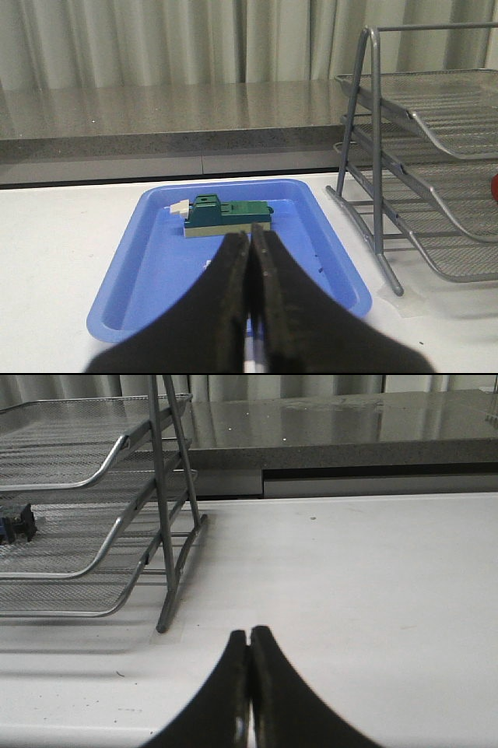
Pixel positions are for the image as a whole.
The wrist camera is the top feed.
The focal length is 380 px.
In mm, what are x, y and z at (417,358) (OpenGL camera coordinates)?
(27, -30, -61)

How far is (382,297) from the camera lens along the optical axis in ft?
1.320

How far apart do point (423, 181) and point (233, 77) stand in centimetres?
103.2

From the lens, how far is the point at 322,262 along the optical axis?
0.451 meters

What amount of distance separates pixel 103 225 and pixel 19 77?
3.093 feet

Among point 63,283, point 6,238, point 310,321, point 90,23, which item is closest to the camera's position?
point 310,321

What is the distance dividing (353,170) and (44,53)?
3.636 ft

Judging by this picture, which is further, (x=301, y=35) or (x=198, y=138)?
(x=301, y=35)

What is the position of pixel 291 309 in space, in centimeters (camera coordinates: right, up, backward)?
(0.8, -2.7, -7.4)

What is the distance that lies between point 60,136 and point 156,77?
26.64 inches

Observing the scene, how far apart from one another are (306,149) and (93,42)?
89.7 centimetres

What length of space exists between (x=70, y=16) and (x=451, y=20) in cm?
125.7

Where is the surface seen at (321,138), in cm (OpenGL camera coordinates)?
(13.5, 5.9, -72.0)

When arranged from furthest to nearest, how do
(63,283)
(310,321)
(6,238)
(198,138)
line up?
(198,138) > (6,238) > (63,283) > (310,321)

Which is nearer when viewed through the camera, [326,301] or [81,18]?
[326,301]

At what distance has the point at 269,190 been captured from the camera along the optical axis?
2.052 feet

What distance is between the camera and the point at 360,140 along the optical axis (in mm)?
521

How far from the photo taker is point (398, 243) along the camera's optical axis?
497 millimetres

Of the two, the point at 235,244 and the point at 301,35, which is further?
the point at 301,35

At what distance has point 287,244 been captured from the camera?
0.500 m

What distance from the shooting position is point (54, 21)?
1.217m

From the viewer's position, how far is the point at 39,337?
369 millimetres

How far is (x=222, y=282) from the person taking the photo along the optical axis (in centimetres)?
8.7
